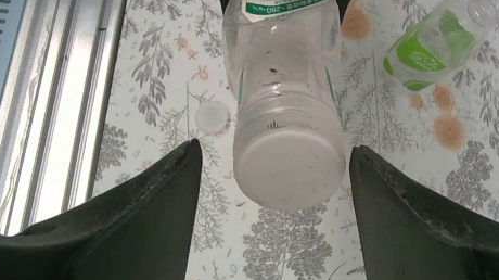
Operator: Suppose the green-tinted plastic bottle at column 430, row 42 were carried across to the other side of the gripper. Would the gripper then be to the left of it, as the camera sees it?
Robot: no
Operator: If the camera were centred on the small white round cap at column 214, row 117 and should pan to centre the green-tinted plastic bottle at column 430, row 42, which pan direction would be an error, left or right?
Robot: left
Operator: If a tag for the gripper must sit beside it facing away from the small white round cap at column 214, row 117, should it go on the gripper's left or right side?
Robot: right
